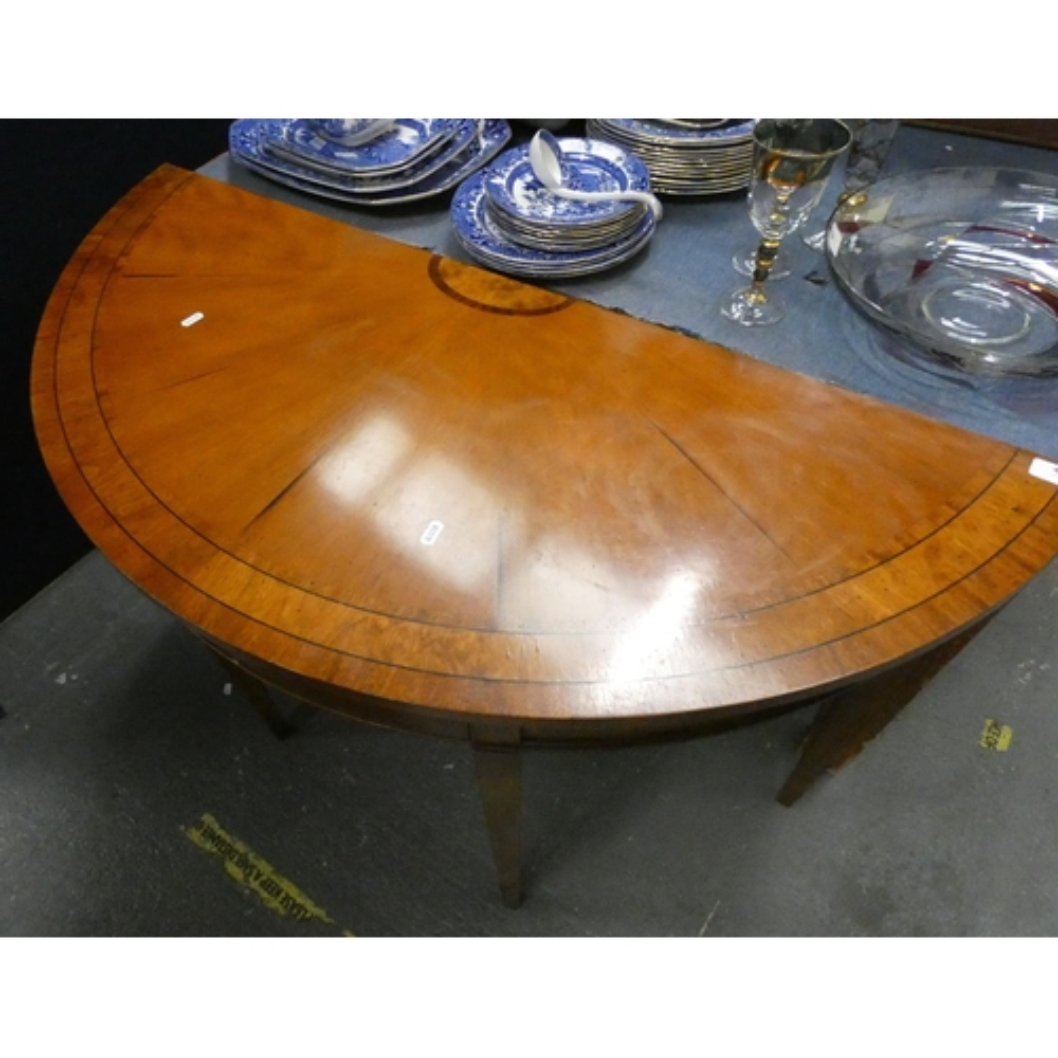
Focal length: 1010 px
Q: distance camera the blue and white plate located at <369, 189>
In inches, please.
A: About 47.9 inches.
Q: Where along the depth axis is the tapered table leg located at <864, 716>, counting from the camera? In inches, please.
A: About 45.6 inches.
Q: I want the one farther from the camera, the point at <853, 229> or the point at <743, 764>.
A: The point at <743, 764>.
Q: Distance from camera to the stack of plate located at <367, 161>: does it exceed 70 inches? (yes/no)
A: No.
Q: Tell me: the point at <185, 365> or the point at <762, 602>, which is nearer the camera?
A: The point at <762, 602>.
